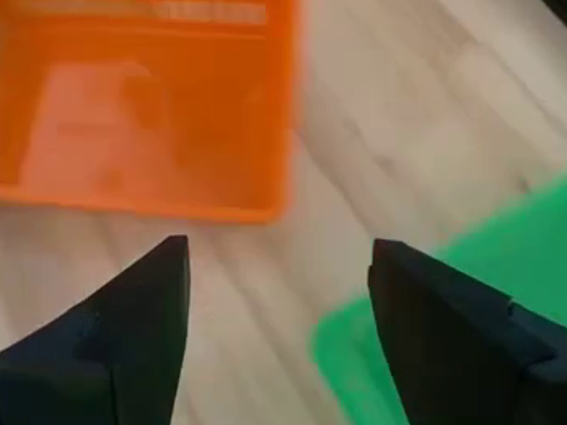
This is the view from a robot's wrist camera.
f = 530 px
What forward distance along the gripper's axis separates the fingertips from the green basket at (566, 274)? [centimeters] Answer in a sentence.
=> Ignoring sideways offset, the green basket at (566, 274) is ahead of the fingertips along the approach axis by 8.2 centimeters.
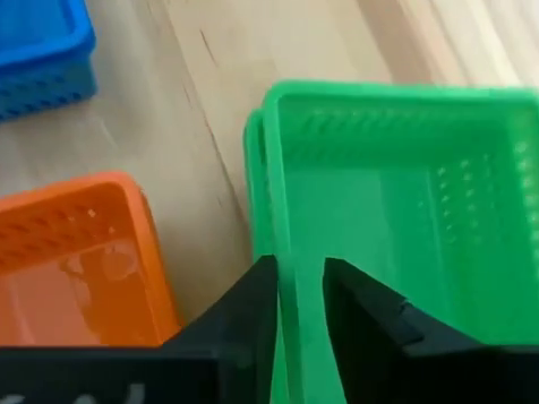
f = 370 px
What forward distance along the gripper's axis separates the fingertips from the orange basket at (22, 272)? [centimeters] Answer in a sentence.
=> Ignoring sideways offset, the orange basket at (22, 272) is ahead of the fingertips along the approach axis by 5.3 centimeters.
